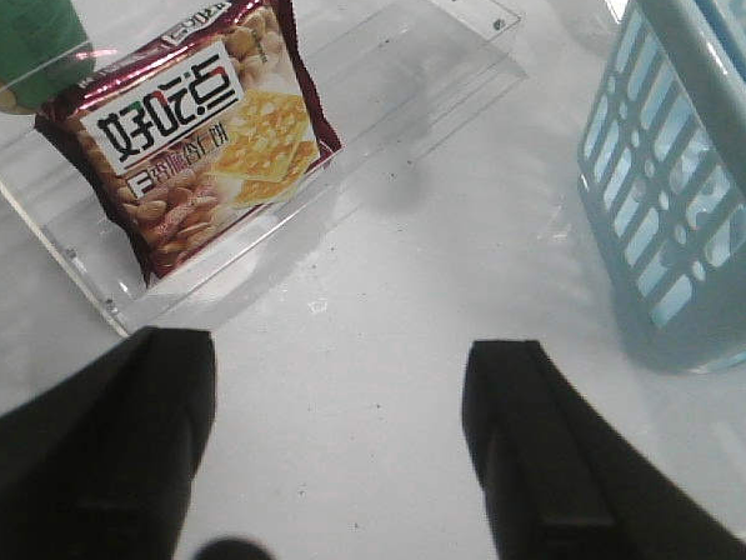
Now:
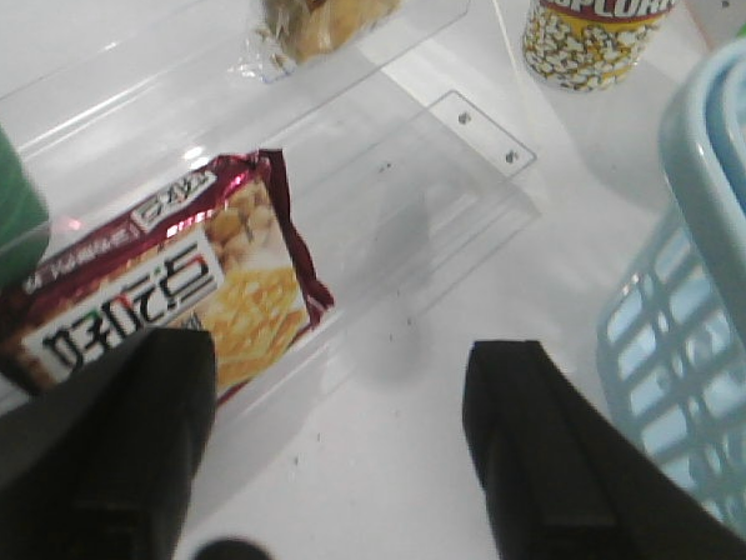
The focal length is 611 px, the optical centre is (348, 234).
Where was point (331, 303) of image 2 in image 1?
[339, 146]
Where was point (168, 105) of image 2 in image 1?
[186, 4]
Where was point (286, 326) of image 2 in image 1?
[300, 157]
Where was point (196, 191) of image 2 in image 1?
[215, 15]
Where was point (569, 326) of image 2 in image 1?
[553, 162]
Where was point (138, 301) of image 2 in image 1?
[172, 100]
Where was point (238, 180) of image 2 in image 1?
[250, 5]
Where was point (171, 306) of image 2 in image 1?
[200, 110]
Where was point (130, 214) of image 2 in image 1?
[161, 37]
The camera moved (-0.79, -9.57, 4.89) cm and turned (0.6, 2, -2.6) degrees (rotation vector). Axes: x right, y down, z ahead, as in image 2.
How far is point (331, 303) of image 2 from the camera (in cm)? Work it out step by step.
Match in image 1: (339, 146)
Lens distortion: small
Without the rotation = (339, 146) rotated by (-0.6, -2, 2.6) degrees = (322, 152)
Disparity in y = 152 - 303 = -151 px
Pixels from centre = 152 - 234 = -82 px
Depth = (focal length * move down - pixels from centre * move ahead) / disparity = (611 * (-9.57) - (-82) * 4.89) / (-151) = (-5847.27 - (-400.98)) / (-151) = -5446.29 / (-151) = 36.1 cm
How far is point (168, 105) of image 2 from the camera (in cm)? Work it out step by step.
Match in image 1: (186, 4)
Lens distortion: small
Without the rotation = (186, 4) rotated by (-0.6, -2, 2.6) degrees = (174, 1)
Disparity in y = 1 - 105 = -104 px
Pixels from centre = 1 - 234 = -233 px
Depth = (focal length * move down - pixels from centre * move ahead) / disparity = (611 * (-9.57) - (-233) * 4.89) / (-104) = (-5847.27 - (-1139.37)) / (-104) = -4707.9 / (-104) = 45.3 cm
